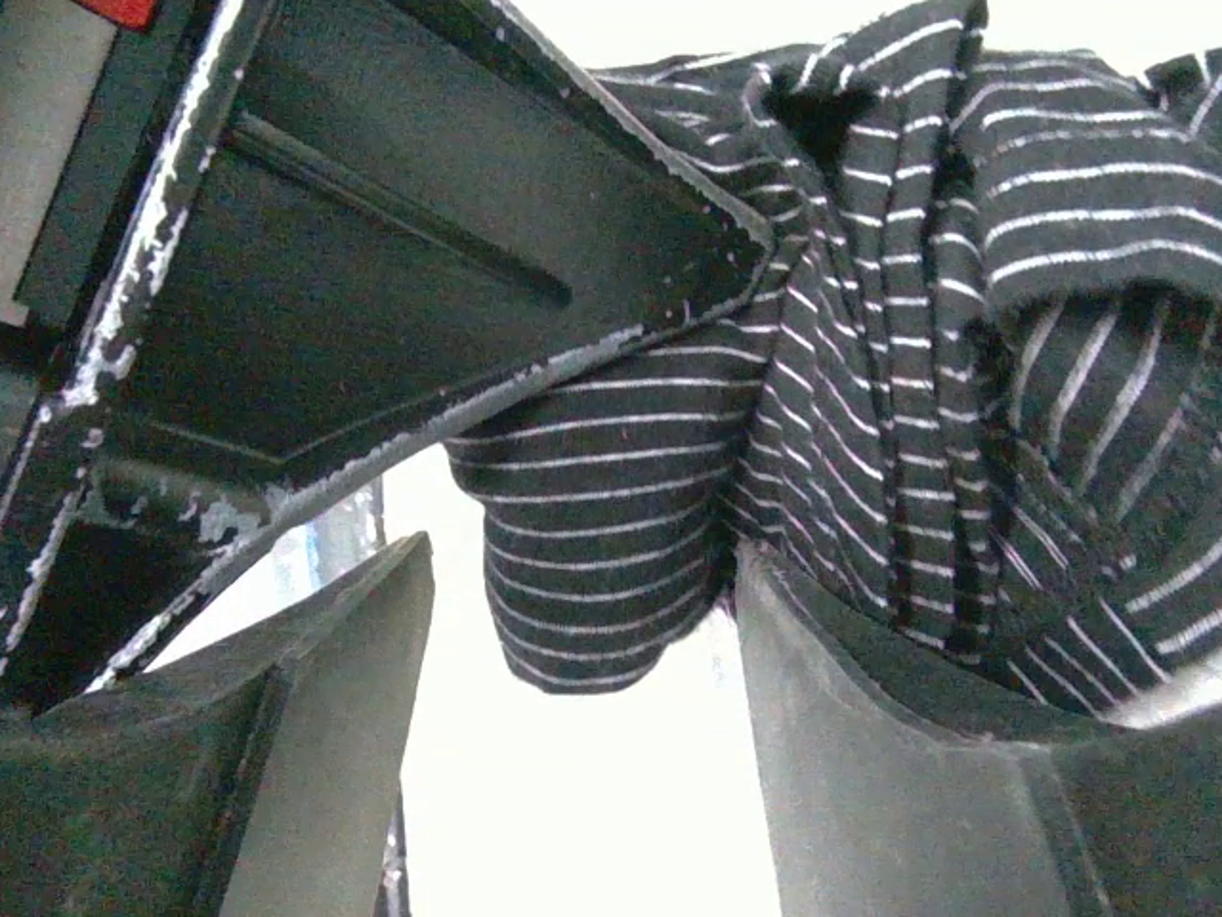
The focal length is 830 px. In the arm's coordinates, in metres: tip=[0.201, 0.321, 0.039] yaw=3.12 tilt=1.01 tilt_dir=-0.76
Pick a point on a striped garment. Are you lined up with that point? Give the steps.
Striped garment: pixel (1045, 386)
Going straight down, the gripper lands at: (580, 558)
Offset right in the image ≈ 0.074 m
Offset up in the image ≈ 0.041 m
Image right, in the arm's axes = (cos(yaw), sin(yaw)) = (cos(3.12), sin(3.12)) = (-1.000, 0.022)
Image up, in the arm's axes = (-sin(yaw), cos(yaw)) = (-0.022, -1.000)
Move = offset right * image right + offset up * image up = 0.074 * (-1.000, 0.022) + 0.041 * (-0.022, -1.000) = (-0.075, -0.039) m
New position = tip + move = (0.201, 0.321) + (-0.075, -0.039) = (0.126, 0.282) m
Length of the move = sqrt((-0.075)^2 + (-0.039)^2) = 0.085 m
Lined up (within 0.02 m)? 0.085 >= 0.02, so no
